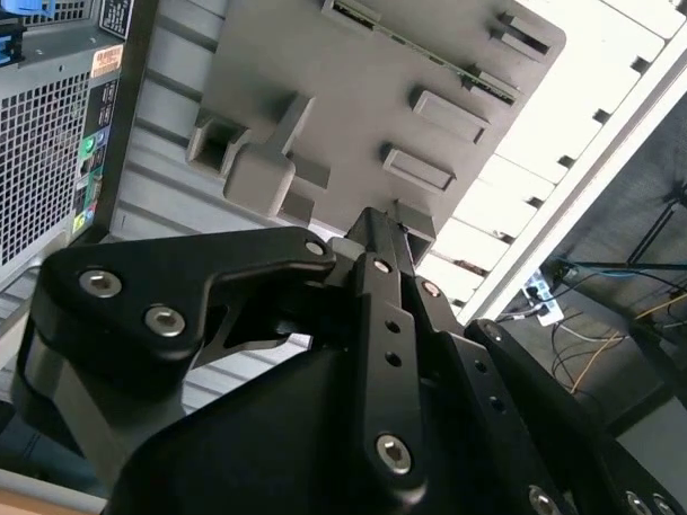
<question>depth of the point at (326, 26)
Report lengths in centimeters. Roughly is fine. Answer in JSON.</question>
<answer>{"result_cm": 30}</answer>
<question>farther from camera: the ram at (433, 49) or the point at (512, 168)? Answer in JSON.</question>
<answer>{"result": "point at (512, 168)"}</answer>
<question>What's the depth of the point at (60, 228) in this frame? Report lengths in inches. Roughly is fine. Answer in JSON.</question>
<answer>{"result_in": 13}</answer>
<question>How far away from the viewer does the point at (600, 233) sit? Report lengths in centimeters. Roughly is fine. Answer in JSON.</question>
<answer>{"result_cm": 129}</answer>
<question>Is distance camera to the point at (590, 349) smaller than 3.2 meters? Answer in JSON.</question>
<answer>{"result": true}</answer>
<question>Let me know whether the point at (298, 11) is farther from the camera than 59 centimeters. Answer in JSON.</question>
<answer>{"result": false}</answer>
